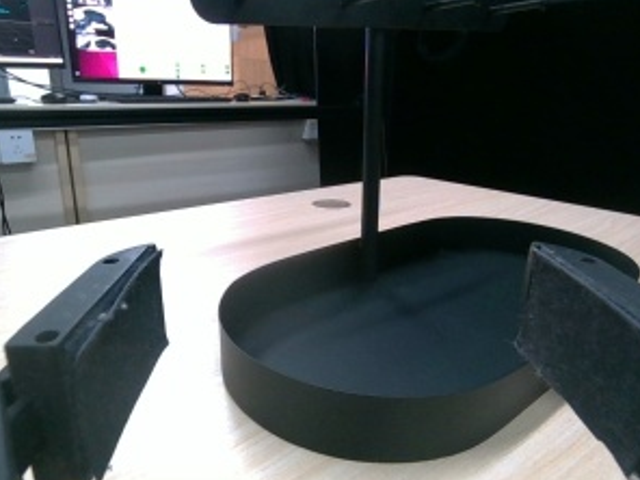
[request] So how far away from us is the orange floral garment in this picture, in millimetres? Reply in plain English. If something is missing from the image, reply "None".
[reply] None
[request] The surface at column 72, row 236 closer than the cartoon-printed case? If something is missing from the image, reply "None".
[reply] None
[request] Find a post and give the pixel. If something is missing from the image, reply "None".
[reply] column 368, row 143
